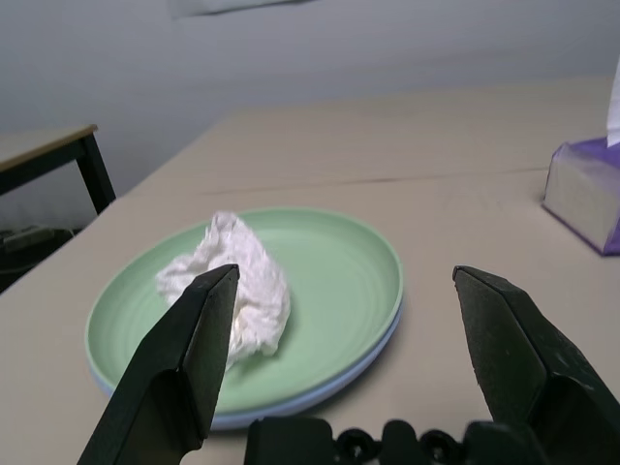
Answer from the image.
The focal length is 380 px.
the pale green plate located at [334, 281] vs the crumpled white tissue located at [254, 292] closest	The crumpled white tissue.
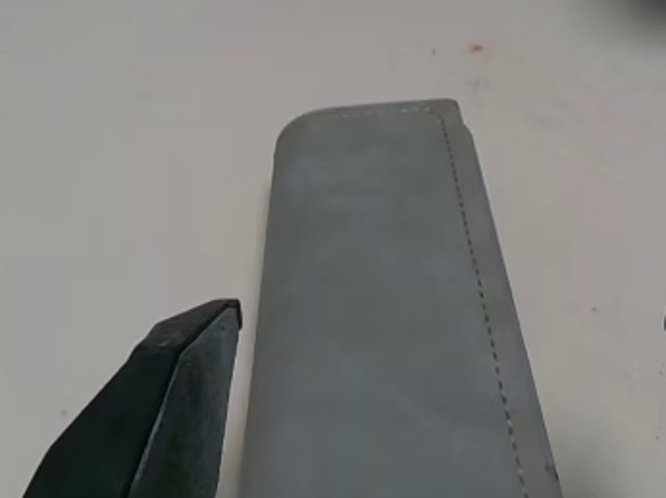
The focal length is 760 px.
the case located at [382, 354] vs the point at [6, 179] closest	The case located at [382, 354].
